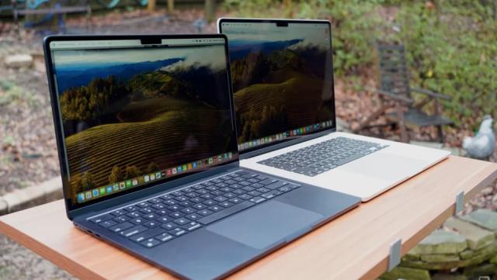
**Question:** Please, the length of the silver laptop at 306,112 in centimetres? Digits only.
**Answer:** 38.3

**Question:** the depth at the silver laptop at 306,112 in centimetres? Digits only.
**Answer:** 128.5

**Question:** Guess the length of the laptop keyboard at 191,208. Measure in centimetres. Digits only.
**Answer:** 26.8

